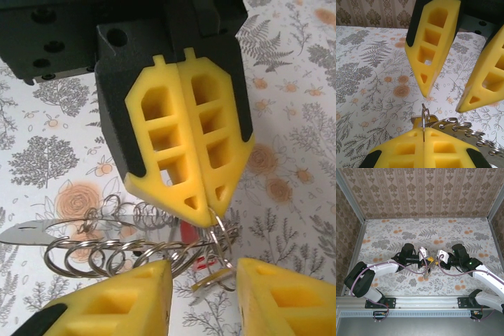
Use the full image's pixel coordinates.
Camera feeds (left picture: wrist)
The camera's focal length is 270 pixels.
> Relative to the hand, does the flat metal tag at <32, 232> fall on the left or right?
left
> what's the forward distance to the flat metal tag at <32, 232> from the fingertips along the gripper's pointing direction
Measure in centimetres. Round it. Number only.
12
